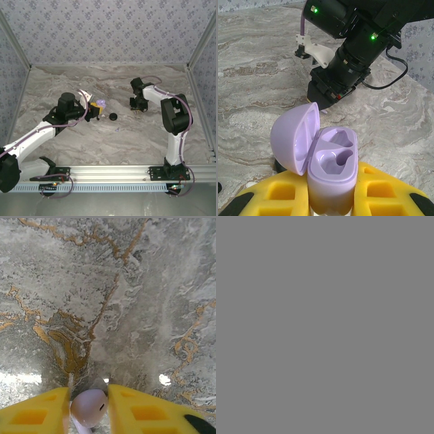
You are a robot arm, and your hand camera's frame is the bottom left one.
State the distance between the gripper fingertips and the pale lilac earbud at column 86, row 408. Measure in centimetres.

0.7cm

